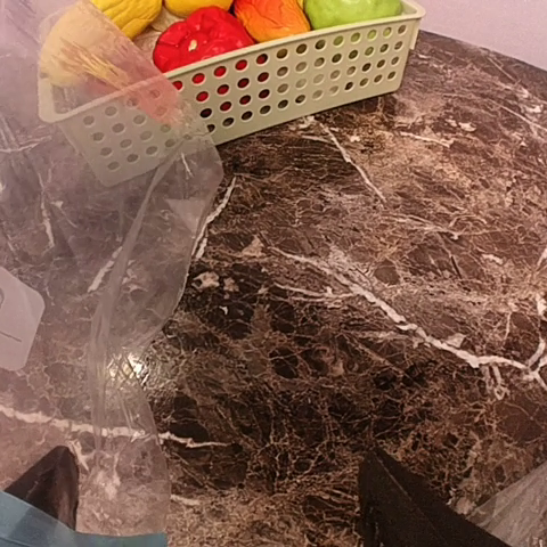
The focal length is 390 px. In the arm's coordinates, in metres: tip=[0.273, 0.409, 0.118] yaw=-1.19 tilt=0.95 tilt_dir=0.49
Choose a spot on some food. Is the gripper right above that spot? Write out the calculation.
Food: at (211, 33)
Where the gripper would land: (248, 470)
Error right in the image: about -0.008 m
Error up in the image: about 0.250 m
Image right, in the arm's axes = (cos(yaw), sin(yaw)) = (cos(-1.19), sin(-1.19)) = (0.372, -0.928)
Image up, in the arm's axes = (-sin(yaw), cos(yaw)) = (0.928, 0.372)
Move = error right * image right + error up * image up = -0.008 * (0.372, -0.928) + 0.250 * (0.928, 0.372) = (0.229, 0.100) m
Target = tip + move = (0.273, 0.409) + (0.229, 0.100) = (0.502, 0.509) m
Distance to move = sqrt(0.229^2 + 0.100^2) = 0.250 m
Lined up (within 0.02 m)? 0.250 >= 0.02, so no
